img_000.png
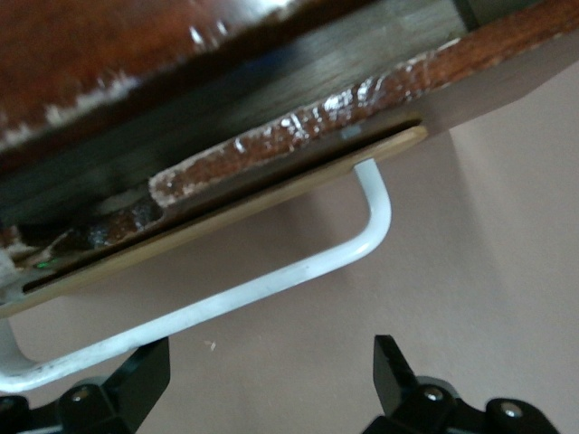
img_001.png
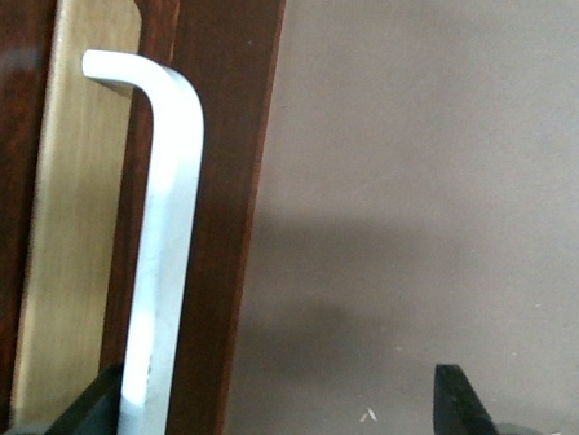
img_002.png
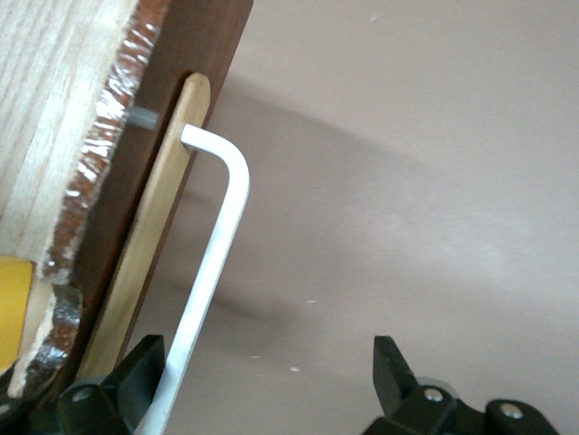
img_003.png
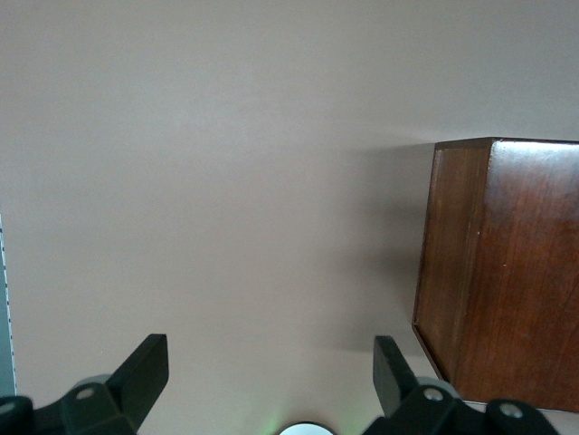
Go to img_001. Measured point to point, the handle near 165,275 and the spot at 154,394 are 3.3 centimeters apart.
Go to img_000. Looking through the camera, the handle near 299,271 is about 12.1 centimeters away.
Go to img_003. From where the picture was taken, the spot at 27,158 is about 67.7 centimeters away.
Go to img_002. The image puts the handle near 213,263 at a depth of 13.4 centimeters.
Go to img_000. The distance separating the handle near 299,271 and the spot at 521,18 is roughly 9.1 centimeters.
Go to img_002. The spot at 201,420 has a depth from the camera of 27.7 centimeters.
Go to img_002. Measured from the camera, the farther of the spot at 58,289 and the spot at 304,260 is the spot at 304,260.
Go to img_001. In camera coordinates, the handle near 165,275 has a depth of 13.0 centimeters.
